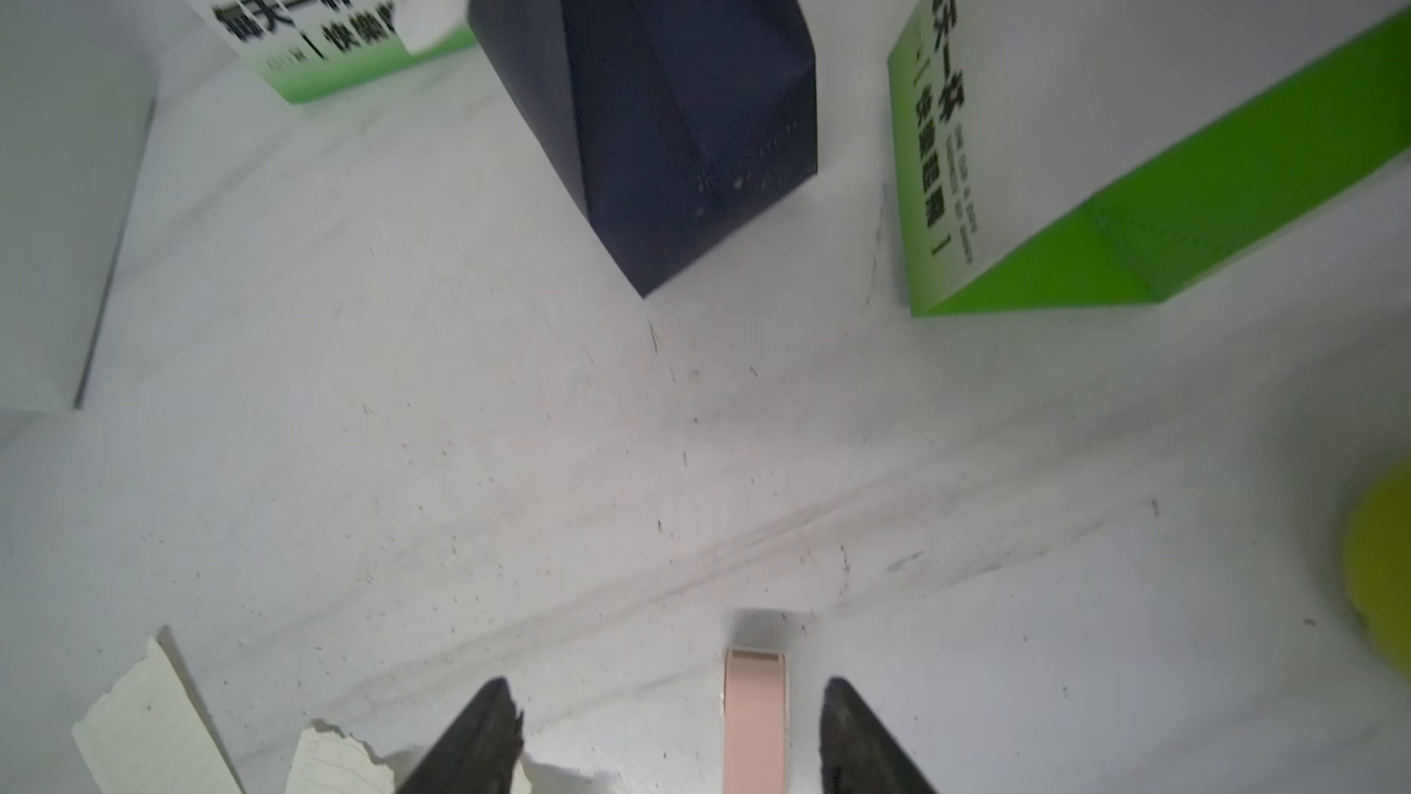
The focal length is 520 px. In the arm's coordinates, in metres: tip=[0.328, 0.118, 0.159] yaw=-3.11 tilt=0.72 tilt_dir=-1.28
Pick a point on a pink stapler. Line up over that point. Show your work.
Pink stapler: at (754, 757)
Going straight down, the gripper lands at: (737, 611)
Offset right in the image ≈ 0.008 m
Offset up in the image ≈ -0.046 m
Image right, in the arm's axes = (cos(yaw), sin(yaw)) = (cos(-3.11), sin(-3.11)) = (-1.000, -0.032)
Image up, in the arm's axes = (-sin(yaw), cos(yaw)) = (0.032, -1.000)
Move = offset right * image right + offset up * image up = 0.008 * (-1.000, -0.032) + (-0.046) * (0.032, -1.000) = (-0.009, 0.046) m
Target = tip + move = (0.328, 0.118) + (-0.009, 0.046) = (0.319, 0.164) m
Distance to move = sqrt((-0.009)^2 + 0.046^2) = 0.047 m
Lined up to begin with (within 0.02 m)? 0.047 >= 0.02, so no
